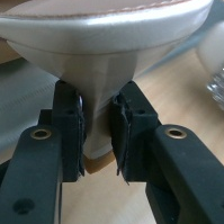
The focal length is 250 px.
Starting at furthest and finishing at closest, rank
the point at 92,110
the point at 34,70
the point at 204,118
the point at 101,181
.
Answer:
1. the point at 204,118
2. the point at 34,70
3. the point at 101,181
4. the point at 92,110

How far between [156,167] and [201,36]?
20.2 centimetres

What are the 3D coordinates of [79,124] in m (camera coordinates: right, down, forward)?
(-0.012, 0.004, 0.085)

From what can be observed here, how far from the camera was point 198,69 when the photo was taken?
9.13 inches

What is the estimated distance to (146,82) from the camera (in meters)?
0.207

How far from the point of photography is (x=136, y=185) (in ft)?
0.523

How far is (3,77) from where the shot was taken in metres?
0.171

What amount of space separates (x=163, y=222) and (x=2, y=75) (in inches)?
5.85

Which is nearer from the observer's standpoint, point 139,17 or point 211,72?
point 139,17

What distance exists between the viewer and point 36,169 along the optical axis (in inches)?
2.41

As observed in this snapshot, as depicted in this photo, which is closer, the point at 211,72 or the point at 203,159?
the point at 203,159

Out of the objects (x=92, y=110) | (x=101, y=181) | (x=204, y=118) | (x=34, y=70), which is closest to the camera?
(x=92, y=110)

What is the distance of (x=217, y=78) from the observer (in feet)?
0.587

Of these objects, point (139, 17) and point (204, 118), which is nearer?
point (139, 17)

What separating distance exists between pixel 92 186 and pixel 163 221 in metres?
0.083

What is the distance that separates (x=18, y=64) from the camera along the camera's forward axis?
0.591 feet

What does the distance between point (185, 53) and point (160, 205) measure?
0.190 meters

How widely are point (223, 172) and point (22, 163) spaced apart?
51 mm

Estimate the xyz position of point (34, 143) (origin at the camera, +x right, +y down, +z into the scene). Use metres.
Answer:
(-0.023, 0.009, 0.071)

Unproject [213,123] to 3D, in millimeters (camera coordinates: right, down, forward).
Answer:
(77, 8, 202)

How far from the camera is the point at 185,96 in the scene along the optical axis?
0.210m

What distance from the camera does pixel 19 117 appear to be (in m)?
0.158
